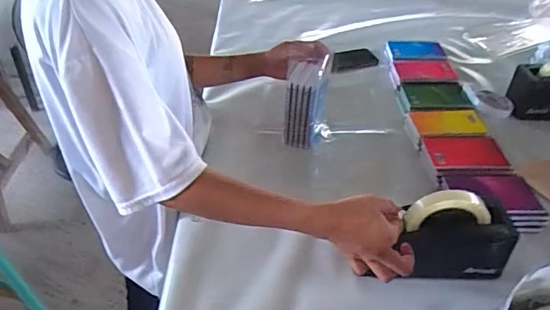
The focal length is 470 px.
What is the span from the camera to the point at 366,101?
110.5 centimetres

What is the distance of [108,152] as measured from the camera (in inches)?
24.28

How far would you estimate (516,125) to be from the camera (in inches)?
41.39

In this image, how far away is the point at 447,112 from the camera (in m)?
1.027

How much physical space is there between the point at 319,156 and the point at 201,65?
317 mm

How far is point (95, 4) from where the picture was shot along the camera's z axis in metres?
0.558

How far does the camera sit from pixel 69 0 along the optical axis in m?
0.544

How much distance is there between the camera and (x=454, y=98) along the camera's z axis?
1070 millimetres

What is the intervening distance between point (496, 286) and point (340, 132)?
42.8cm

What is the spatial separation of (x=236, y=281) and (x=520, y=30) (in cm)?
121.1

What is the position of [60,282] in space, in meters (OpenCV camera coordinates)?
(-0.926, 0.550, 1.980)

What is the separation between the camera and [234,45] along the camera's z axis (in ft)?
4.686

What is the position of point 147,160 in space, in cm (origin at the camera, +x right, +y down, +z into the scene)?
(-16.5, 0.6, 59.5)

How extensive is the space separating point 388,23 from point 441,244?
95.8cm

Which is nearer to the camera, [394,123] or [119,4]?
[119,4]

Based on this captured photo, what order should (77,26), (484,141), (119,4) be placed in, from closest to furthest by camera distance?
(77,26) < (119,4) < (484,141)

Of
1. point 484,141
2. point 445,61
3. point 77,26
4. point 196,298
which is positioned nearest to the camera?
point 77,26

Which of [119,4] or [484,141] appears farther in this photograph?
[484,141]

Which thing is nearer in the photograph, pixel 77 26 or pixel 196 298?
pixel 77 26

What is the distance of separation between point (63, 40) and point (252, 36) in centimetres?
94.3

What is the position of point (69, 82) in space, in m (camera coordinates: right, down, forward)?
(-0.260, -0.092, 0.578)

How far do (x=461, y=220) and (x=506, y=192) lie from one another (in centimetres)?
26.1

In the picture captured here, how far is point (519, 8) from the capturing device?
1.622m
